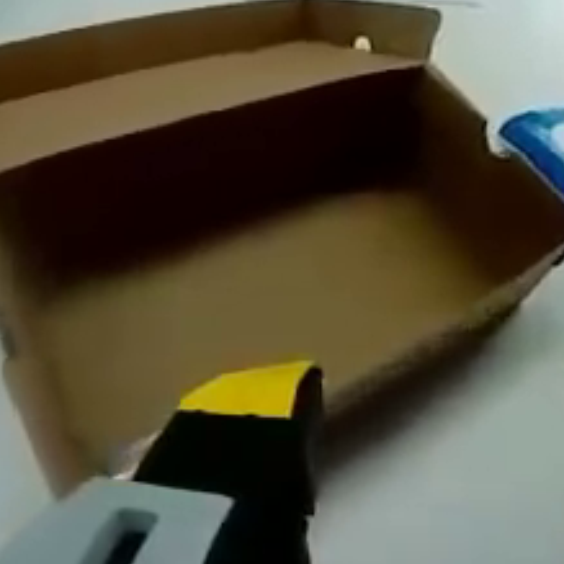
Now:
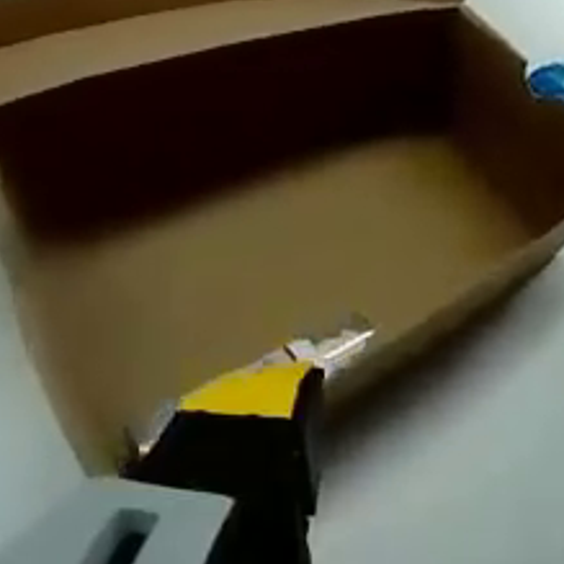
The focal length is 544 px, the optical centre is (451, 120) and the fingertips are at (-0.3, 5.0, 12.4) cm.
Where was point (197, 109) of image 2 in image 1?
[172, 172]
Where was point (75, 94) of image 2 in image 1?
[62, 162]
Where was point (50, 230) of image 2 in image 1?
[35, 285]
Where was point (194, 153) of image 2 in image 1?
[173, 210]
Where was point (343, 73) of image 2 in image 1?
[311, 133]
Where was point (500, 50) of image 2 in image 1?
[462, 109]
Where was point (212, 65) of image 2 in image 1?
[189, 131]
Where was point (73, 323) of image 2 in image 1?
[59, 368]
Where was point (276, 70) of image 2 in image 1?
[251, 131]
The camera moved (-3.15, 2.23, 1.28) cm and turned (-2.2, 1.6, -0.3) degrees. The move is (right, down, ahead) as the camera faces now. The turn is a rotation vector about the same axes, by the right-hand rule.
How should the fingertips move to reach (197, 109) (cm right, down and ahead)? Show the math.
Match in image 1: (172, 172)
Lens distortion: too large to triangulate
Depth by eye ≈ 24.6 cm
Right of the camera ≈ -12.5 cm
Down from the camera ≈ -0.5 cm
Offset = (right, down, depth) - fingertips = (-12.5, -0.5, 24.6) - (-0.3, 5.0, 12.4) = (-12.2, -5.5, 12.2) cm
Between the fingers? no
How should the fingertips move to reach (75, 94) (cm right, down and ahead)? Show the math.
Match in image 1: (62, 162)
Lens distortion: too large to triangulate
Depth by eye ≈ 18.7 cm
Right of the camera ≈ -15.7 cm
Down from the camera ≈ -1.1 cm
Offset = (right, down, depth) - fingertips = (-15.7, -1.1, 18.7) - (-0.3, 5.0, 12.4) = (-15.4, -6.1, 6.3) cm
Between the fingers? no
